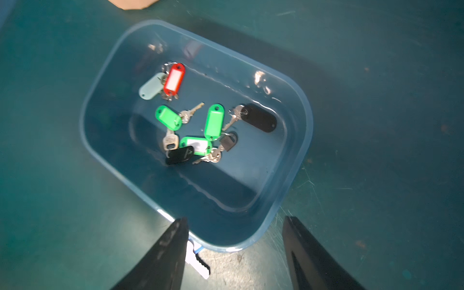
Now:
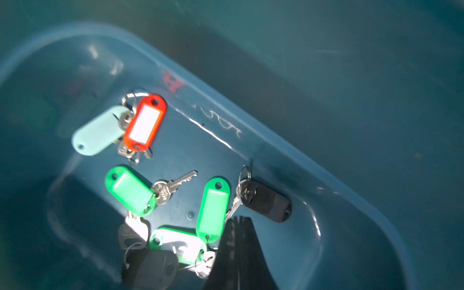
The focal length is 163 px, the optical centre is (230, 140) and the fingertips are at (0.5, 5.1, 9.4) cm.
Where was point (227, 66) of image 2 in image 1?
[221, 38]
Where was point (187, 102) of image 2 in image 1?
[200, 63]
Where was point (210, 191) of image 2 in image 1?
[212, 112]
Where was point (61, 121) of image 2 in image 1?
[132, 87]
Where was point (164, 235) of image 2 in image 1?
[187, 140]
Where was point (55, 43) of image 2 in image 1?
[134, 32]
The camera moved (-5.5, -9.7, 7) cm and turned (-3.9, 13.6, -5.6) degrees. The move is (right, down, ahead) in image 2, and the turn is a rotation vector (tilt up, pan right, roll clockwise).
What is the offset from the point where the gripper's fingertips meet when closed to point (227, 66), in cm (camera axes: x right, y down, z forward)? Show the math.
Same point in image 1: (221, 38)
Lens distortion: small, but non-square pixels can throw off triangulation
Estimated depth ≈ 15.8 cm
Right of the camera ≈ -0.3 cm
Down from the camera ≈ -6.7 cm
Offset = (right, down, depth) - fingertips = (-0.3, -6.7, 15.8) - (0.5, 5.1, 9.4) = (-0.8, -11.8, 6.4) cm
Is that point where the fingertips would close? no
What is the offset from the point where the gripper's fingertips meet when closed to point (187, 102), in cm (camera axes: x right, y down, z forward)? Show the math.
Same point in image 1: (200, 63)
Lens distortion: small, but non-square pixels can throw off triangulation
Estimated depth ≈ 13.7 cm
Right of the camera ≈ -3.6 cm
Down from the camera ≈ -3.0 cm
Offset = (right, down, depth) - fingertips = (-3.6, -3.0, 13.7) - (0.5, 5.1, 9.4) = (-4.1, -8.1, 4.3) cm
Is that point where the fingertips would close? no
